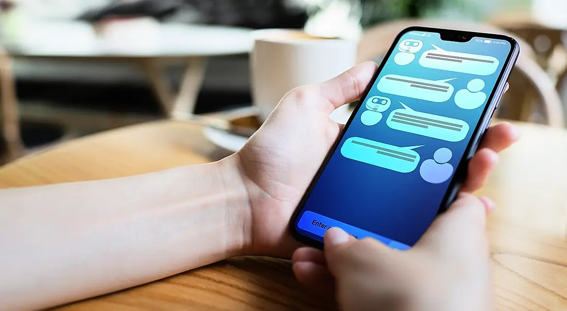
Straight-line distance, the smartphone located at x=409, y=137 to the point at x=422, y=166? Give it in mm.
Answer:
24
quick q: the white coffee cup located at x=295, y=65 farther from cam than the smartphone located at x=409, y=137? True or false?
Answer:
true
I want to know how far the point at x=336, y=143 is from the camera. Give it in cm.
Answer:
47.1
